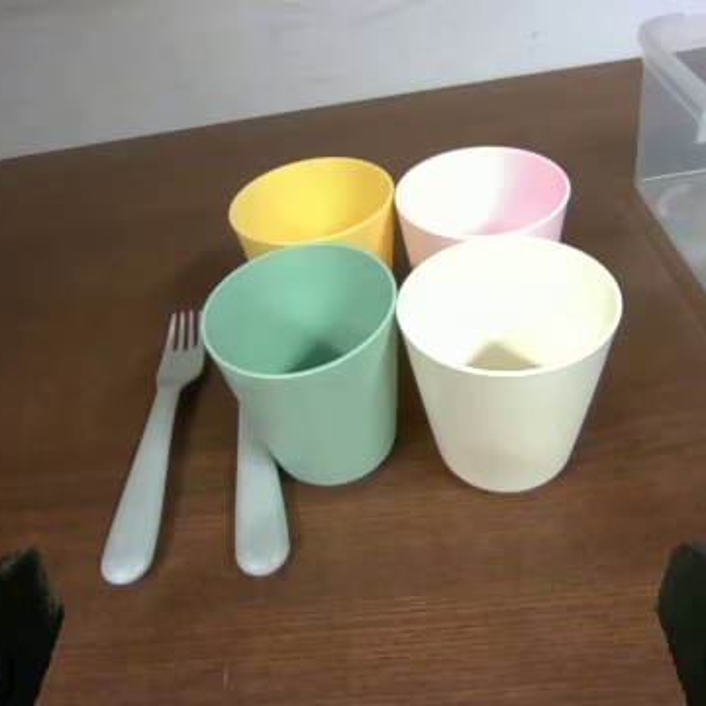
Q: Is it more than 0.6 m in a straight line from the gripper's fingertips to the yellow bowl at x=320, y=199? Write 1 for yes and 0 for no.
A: 0
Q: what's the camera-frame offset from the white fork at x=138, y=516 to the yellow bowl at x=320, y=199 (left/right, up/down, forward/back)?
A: 0.075 m right, 0.151 m up, 0.057 m forward
